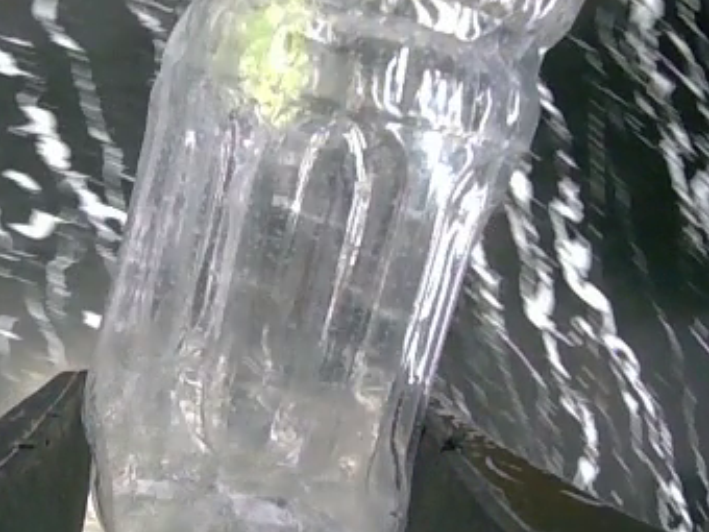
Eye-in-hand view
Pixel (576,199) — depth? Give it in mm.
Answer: 524 mm
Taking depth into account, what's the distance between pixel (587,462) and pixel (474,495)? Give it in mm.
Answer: 438 mm
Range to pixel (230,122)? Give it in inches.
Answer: 4.0 in
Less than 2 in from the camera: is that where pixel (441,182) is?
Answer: no
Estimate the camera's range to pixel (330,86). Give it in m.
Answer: 0.102 m
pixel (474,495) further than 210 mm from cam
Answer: no
